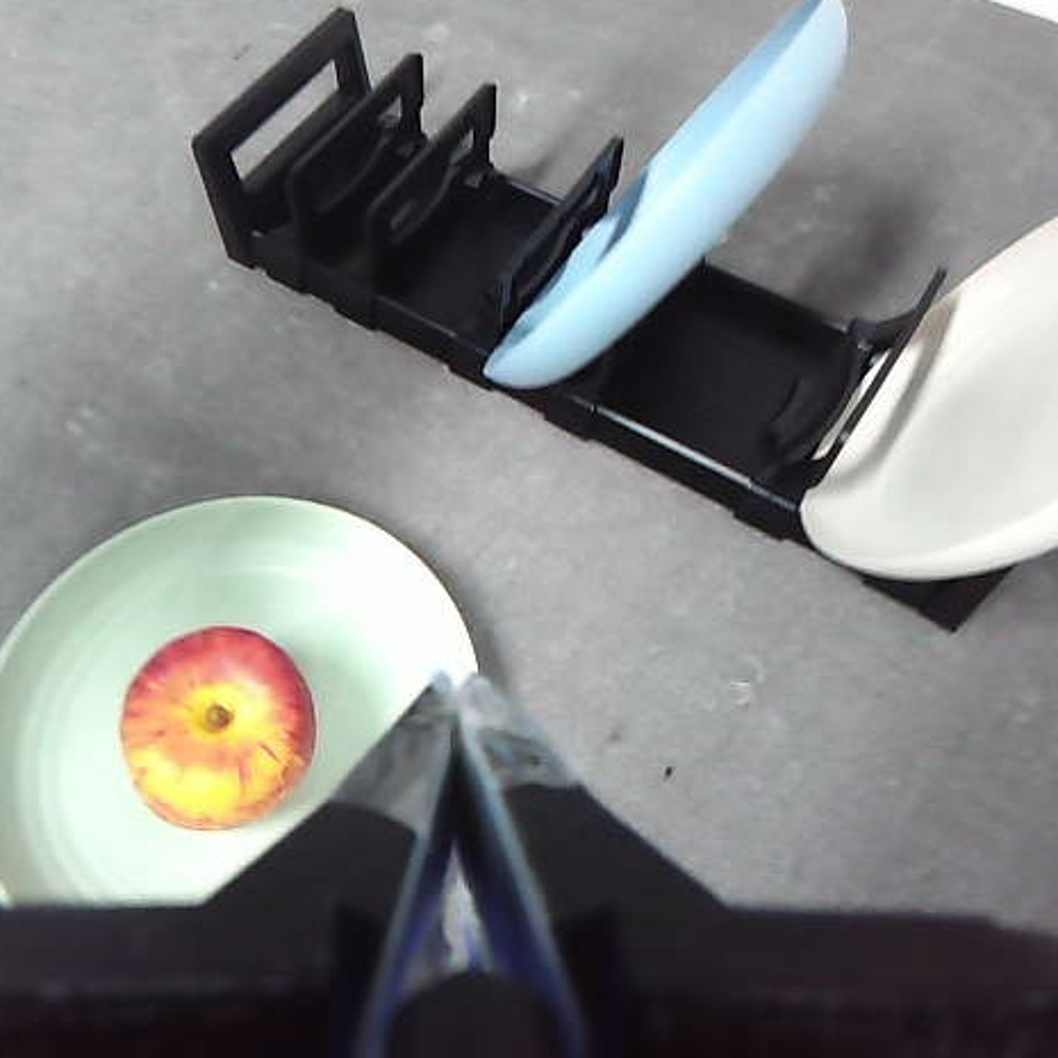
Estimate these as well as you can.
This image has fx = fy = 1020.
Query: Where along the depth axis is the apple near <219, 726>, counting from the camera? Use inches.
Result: 14.0 in
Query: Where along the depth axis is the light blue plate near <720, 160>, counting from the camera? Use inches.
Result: 13.0 in
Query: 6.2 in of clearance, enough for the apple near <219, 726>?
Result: yes
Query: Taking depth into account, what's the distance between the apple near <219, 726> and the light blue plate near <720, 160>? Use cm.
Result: 25.2 cm
